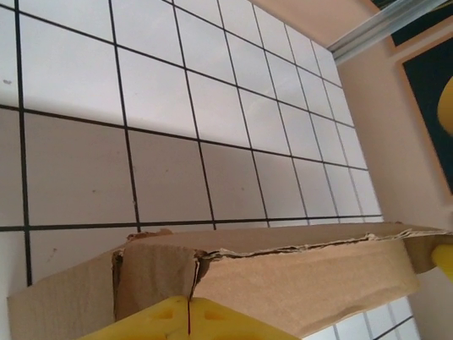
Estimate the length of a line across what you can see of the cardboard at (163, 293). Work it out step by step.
Actual size: about 32.8 cm
Edges: (9, 317), (429, 253)
Apparent size = sqrt((429 - 9)^2 + (317 - 253)^2) = 425 px
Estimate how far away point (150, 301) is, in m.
0.115
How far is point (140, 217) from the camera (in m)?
0.319
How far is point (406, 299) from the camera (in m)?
0.644
